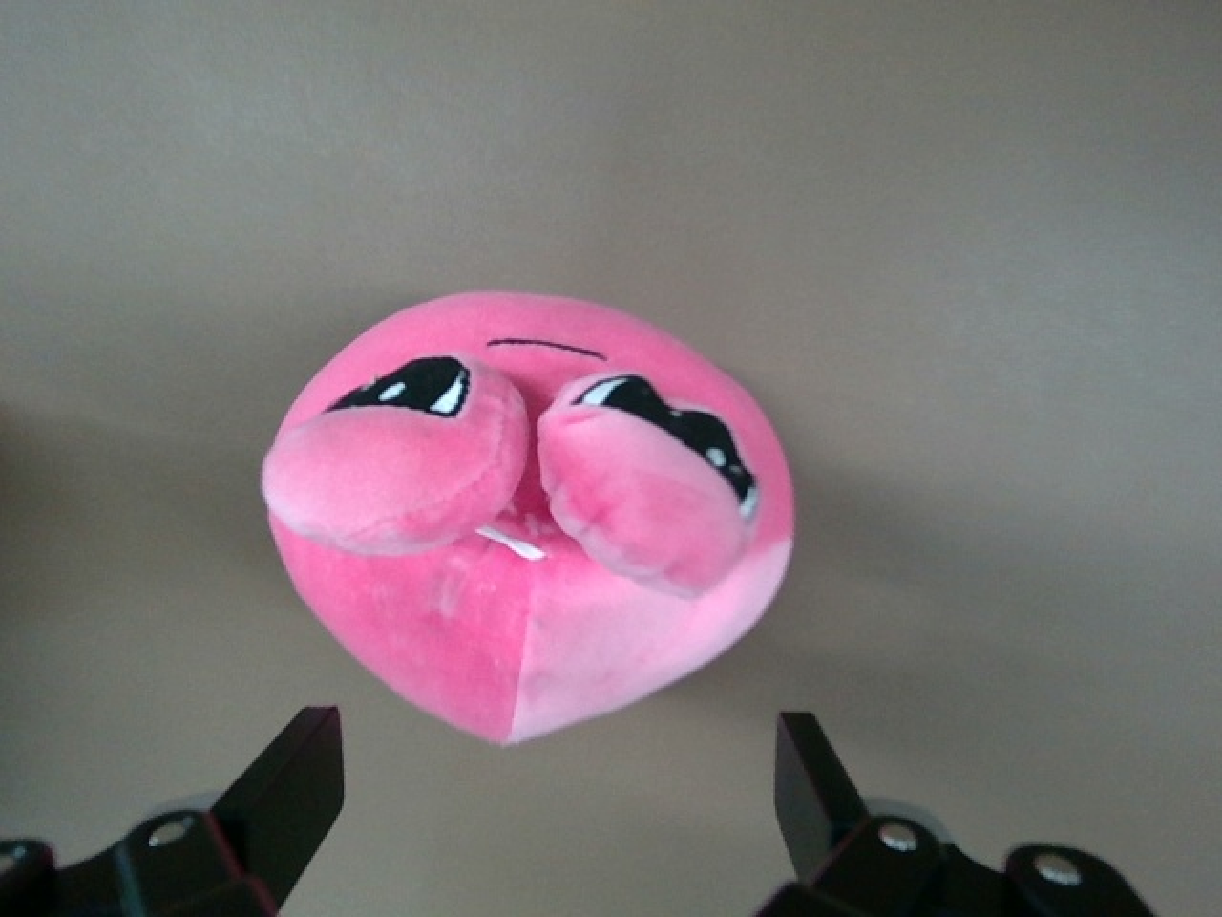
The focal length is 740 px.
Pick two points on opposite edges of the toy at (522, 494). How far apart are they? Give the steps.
Physical size ≈ 15.2 cm
Endpoints: (382, 322), (675, 680)
Size in the image = sqrt((675 - 382)^2 + (680 - 322)^2) = 463 px
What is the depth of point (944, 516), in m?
0.334
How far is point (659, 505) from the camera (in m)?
0.154
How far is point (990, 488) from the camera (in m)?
0.332
